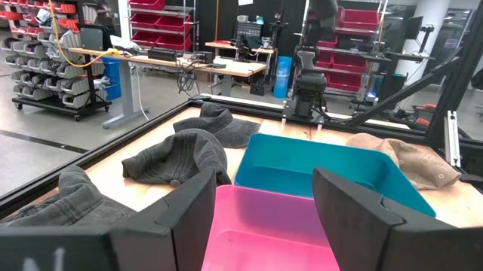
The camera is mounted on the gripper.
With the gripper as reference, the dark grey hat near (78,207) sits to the left.
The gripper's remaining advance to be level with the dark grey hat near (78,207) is 14.0 cm.
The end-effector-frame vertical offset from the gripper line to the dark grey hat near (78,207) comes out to 11.7 cm down.
